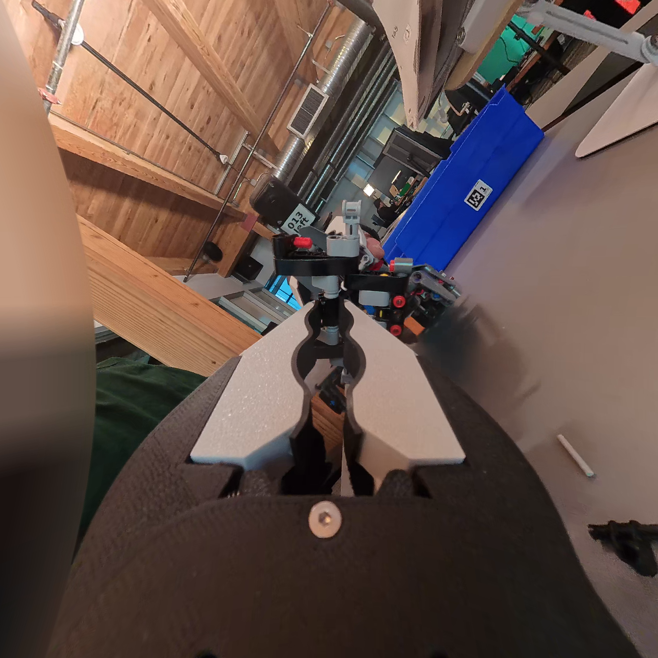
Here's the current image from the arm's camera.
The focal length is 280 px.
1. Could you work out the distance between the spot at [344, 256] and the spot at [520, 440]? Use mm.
approx. 154 mm
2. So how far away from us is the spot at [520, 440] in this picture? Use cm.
approx. 16.8 cm
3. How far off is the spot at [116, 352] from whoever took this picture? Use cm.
approx. 300.9 cm
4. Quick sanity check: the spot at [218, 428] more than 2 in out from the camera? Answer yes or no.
yes
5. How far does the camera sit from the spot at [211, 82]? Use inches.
approx. 122.6 in
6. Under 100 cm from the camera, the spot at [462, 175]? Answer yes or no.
yes
